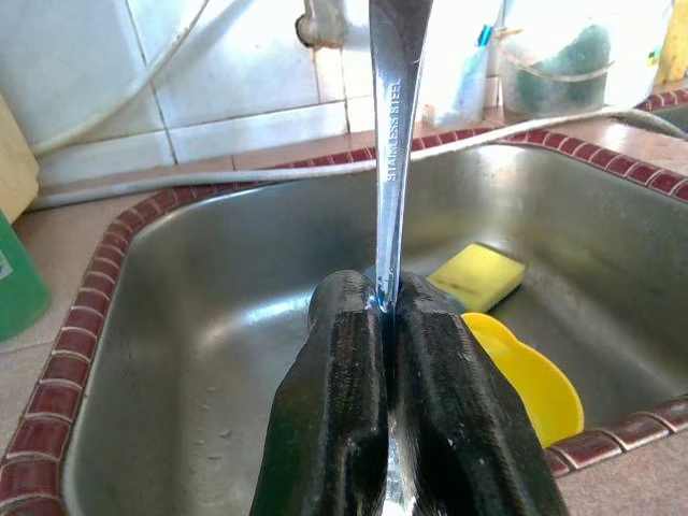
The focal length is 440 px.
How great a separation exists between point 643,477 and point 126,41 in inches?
18.17

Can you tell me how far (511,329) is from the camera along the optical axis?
16.55 inches

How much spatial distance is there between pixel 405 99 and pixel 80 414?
0.636ft

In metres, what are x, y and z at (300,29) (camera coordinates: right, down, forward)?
(-0.044, -0.217, 0.414)

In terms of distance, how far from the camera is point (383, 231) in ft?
0.292

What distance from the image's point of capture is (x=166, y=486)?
25.1 cm

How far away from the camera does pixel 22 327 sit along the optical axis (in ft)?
0.747

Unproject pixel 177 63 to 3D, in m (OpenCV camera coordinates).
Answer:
(-0.157, -0.179, 0.404)

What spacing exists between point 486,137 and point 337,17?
180mm

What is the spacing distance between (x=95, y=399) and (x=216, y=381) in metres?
0.186

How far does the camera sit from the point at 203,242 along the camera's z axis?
38.8 cm

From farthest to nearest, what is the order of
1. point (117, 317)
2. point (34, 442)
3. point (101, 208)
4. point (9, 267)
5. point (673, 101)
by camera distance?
point (673, 101) > point (101, 208) > point (117, 317) > point (9, 267) > point (34, 442)

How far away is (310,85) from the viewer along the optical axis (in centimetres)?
45.1

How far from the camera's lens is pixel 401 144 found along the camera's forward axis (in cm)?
8.7

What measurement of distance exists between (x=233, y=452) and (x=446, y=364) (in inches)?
12.29

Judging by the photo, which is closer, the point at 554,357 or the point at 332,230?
the point at 554,357

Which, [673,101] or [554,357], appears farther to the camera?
[673,101]

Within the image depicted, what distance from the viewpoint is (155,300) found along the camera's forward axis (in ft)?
1.104

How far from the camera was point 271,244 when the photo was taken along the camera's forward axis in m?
0.423

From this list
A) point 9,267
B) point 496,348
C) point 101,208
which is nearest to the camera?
point 9,267

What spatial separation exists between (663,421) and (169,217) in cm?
34.9

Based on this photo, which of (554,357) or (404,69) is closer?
(404,69)

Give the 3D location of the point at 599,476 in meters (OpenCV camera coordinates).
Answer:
(0.079, 0.069, 0.134)
